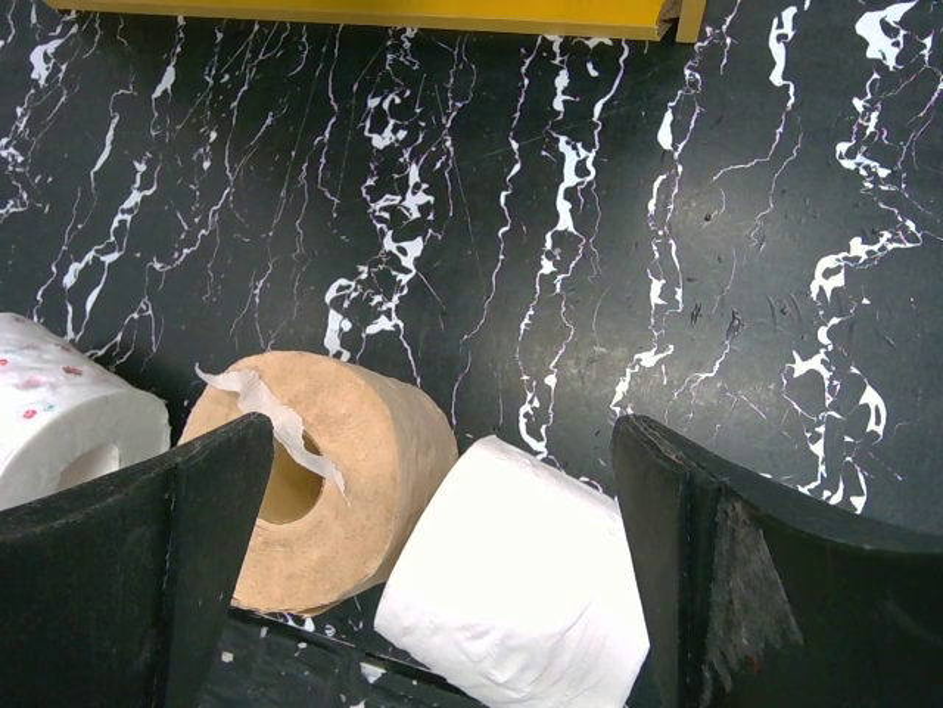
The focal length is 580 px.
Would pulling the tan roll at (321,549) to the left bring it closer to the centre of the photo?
no
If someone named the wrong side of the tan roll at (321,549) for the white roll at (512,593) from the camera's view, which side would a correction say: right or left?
right
